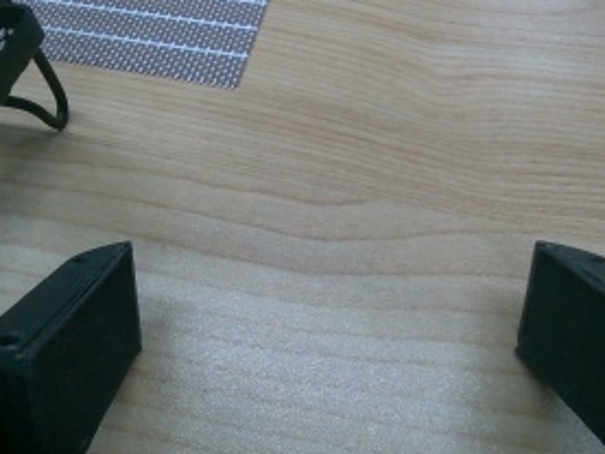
Pixel (250, 444) lies at roughly nine centimetres from the camera.
Along the camera's viewing axis, pixel (413, 27) is fifteen centimetres out.
Pixel (319, 9) is at a depth of fifteen centimetres.
The estimated depth of pixel (481, 108) from the camera is fourteen centimetres.
From where the picture was taken, pixel (324, 319) is about ten centimetres away.
The camera sees pixel (496, 206) at a depth of twelve centimetres.
In the real scene, pixel (319, 9) and pixel (496, 206) are separated by nine centimetres, point to point.
The camera sees pixel (472, 171) at a depth of twelve centimetres.
